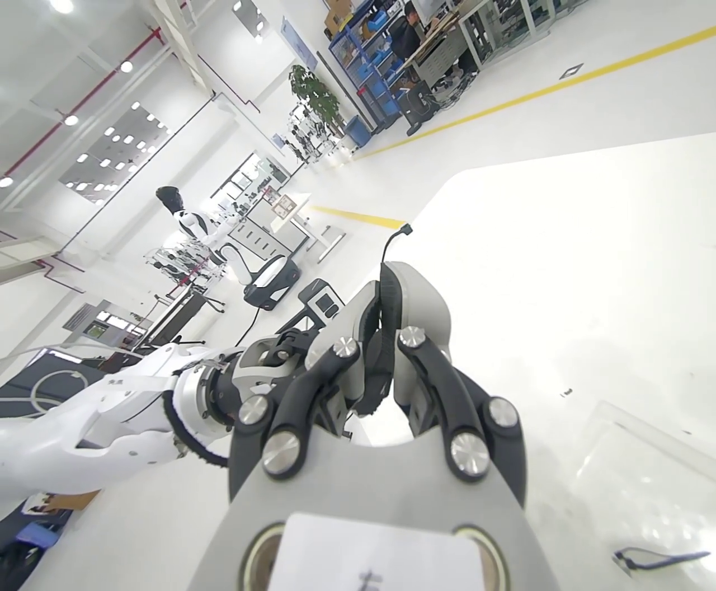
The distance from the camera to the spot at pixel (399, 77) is 3.58 m.
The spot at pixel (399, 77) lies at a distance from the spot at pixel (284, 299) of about 3.49 m.
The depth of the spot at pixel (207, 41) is 4.57 m.
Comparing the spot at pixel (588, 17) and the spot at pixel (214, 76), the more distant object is the spot at pixel (214, 76).
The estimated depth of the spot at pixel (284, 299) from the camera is 2.83 m.
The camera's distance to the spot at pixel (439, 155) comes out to 2.48 m.
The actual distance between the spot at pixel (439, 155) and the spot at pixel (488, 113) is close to 0.57 m.
